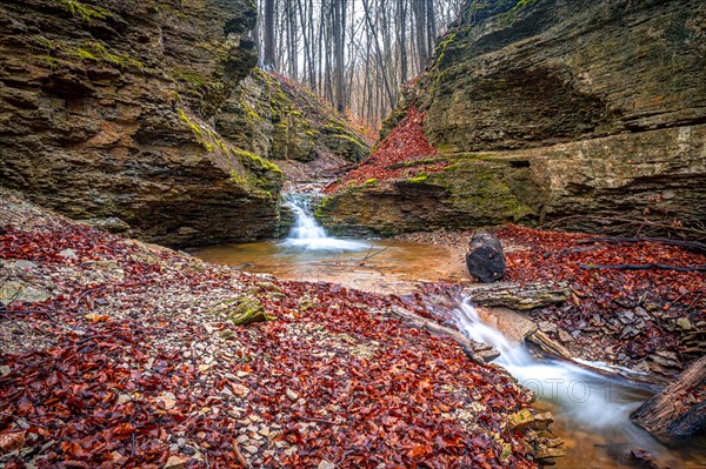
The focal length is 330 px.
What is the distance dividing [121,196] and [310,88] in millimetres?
27236

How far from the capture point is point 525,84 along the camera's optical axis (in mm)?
12445

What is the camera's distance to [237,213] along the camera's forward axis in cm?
1176

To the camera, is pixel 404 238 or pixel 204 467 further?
pixel 404 238

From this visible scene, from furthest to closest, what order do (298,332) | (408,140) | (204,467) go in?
(408,140) → (298,332) → (204,467)

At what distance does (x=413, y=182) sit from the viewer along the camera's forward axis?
12969mm

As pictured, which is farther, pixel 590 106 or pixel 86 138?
pixel 590 106

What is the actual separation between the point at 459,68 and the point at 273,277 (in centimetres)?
1292

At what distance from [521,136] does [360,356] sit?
12.1 m

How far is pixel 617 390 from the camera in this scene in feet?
16.7

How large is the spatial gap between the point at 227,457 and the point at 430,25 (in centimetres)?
2838

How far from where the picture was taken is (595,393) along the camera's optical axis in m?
5.02

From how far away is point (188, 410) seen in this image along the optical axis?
2.69 metres

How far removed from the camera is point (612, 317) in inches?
242

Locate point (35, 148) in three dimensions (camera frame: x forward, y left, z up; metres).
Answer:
(7.32, 7.04, 1.91)

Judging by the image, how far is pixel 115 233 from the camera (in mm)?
8594

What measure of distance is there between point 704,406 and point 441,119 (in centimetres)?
1391

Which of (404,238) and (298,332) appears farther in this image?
(404,238)

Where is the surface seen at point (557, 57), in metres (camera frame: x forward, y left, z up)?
(11.39, -7.05, 6.13)

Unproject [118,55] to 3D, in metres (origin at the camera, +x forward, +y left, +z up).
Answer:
(8.24, 5.86, 4.47)

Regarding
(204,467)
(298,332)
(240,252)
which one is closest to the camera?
(204,467)

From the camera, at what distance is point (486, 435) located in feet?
10.8

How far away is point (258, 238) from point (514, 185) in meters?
9.93
